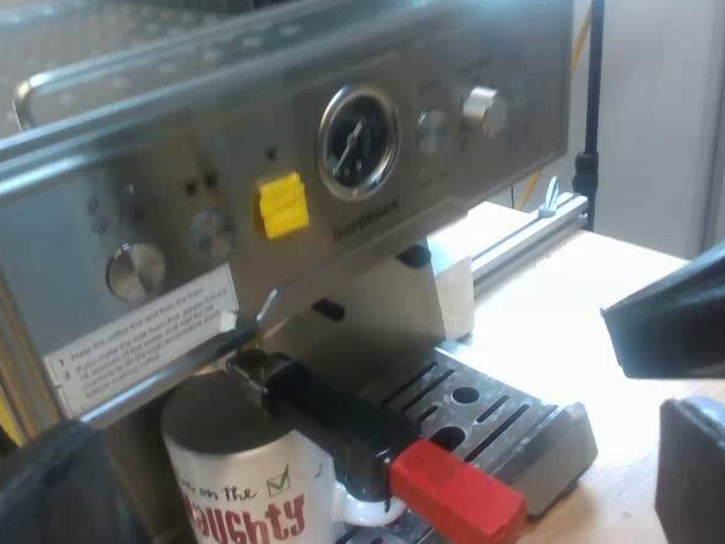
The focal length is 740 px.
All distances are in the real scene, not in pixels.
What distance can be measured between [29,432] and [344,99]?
15.7 centimetres

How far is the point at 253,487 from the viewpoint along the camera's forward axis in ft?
1.136

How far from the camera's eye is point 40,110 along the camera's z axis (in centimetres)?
21.3

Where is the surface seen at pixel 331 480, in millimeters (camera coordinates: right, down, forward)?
(-16, 109, 384)

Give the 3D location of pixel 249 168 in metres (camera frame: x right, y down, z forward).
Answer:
(-0.039, -0.036, 0.257)

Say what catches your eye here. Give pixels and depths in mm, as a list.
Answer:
- round gauge (358, 140): 289 mm
- yellow tag (282, 205): 267 mm
- machine (327, 164): 282 mm
- holder (327, 408): 285 mm
- tray (510, 426): 466 mm

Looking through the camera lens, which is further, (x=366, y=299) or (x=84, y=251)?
(x=366, y=299)

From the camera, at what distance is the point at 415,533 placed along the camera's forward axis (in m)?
0.406

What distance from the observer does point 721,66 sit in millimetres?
1189

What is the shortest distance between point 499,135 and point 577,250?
0.444m

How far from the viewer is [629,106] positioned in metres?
1.333

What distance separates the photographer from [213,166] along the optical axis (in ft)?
0.808

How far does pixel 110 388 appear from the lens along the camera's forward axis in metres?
0.244

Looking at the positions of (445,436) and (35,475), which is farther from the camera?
(445,436)

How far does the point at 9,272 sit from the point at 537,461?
1.111ft

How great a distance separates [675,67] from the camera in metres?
1.239

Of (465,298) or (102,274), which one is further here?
(465,298)

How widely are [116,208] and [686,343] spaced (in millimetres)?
178
